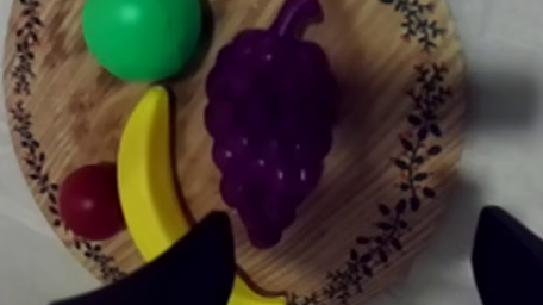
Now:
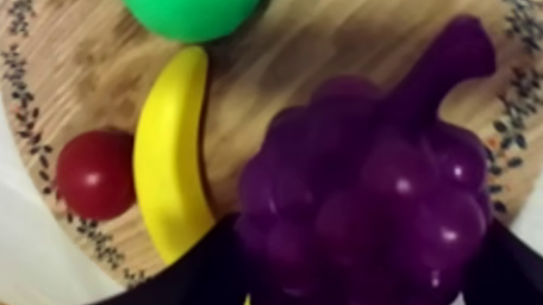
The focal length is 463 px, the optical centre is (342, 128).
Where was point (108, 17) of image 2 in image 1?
[92, 70]
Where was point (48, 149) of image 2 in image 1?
[54, 187]
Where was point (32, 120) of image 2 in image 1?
[40, 164]
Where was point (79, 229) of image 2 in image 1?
[86, 254]
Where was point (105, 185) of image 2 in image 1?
[98, 208]
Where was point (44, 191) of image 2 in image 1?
[55, 223]
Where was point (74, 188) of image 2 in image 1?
[74, 214]
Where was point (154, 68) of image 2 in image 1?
[129, 107]
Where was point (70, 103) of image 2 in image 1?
[69, 145]
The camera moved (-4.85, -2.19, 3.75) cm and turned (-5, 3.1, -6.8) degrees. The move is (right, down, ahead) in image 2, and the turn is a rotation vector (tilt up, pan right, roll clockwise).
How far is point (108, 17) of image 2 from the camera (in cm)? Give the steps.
Same point in image 1: (92, 70)
Lens distortion: too large to triangulate
Depth ≈ 22.6 cm
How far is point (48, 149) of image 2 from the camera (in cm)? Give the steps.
Same point in image 1: (54, 187)
Lens distortion: too large to triangulate
Depth ≈ 24.9 cm
